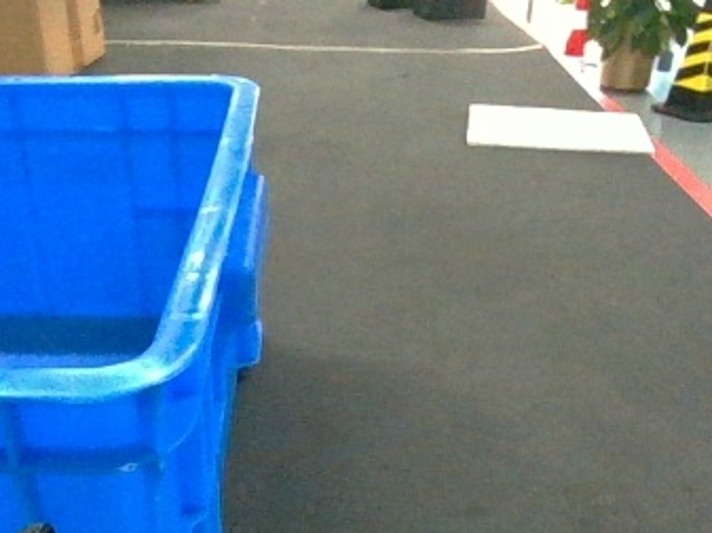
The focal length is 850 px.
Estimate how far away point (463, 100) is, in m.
1.15
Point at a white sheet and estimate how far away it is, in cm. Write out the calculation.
Location: (560, 130)
Edges: (467, 124), (646, 135)
Span in the image = √((646 − 467)² + (135 − 124)²) = 179 px
True span ≈ 21.5 cm
Distance from the camera = focal length × true span ÷ span in the image = 850 × 21.5 ÷ 179 = 102.1 cm
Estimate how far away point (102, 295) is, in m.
0.56
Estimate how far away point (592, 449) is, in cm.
48.5
